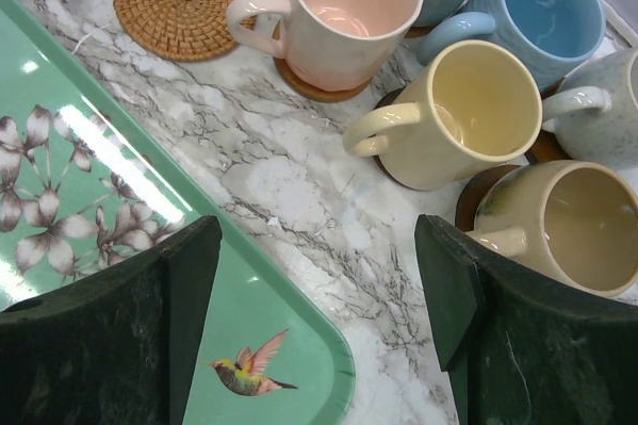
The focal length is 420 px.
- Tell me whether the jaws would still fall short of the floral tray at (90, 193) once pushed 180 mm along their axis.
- Nope
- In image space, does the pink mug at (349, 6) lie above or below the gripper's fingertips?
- Above
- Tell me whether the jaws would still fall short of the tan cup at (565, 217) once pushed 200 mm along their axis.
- Nope
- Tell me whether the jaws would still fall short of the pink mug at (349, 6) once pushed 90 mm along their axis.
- Yep
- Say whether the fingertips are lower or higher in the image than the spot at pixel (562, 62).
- Lower
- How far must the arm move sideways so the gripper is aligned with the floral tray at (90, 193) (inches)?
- 6.2 in left
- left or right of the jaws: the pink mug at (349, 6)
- Right
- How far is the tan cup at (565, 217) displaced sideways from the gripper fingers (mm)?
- 186 mm right
